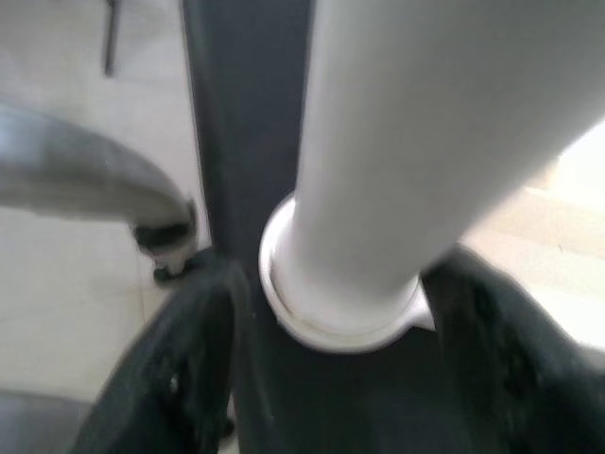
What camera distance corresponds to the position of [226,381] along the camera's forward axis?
0.276 ft

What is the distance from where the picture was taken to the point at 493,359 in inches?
2.65

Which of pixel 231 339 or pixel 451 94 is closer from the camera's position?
pixel 451 94

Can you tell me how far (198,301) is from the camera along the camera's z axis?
0.251 ft

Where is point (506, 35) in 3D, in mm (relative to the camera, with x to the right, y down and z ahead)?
(29, -27, 54)

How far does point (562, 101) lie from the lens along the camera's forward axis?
6.1 centimetres

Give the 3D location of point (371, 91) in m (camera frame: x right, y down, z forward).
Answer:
(0.012, -0.022, 0.065)

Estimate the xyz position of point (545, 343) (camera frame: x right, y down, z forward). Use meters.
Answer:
(0.038, 0.019, 0.060)

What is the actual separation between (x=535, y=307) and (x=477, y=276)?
0.01m

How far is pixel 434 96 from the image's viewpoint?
6.0 cm

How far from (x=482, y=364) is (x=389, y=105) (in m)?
0.05

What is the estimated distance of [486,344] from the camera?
0.227 ft

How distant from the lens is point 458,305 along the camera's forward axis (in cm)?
7.7

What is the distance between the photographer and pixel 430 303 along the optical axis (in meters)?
0.08

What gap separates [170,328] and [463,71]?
6.3 cm

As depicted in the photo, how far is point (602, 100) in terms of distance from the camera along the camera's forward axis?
61 millimetres

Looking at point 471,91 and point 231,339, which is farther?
point 231,339

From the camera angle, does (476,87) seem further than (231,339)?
No
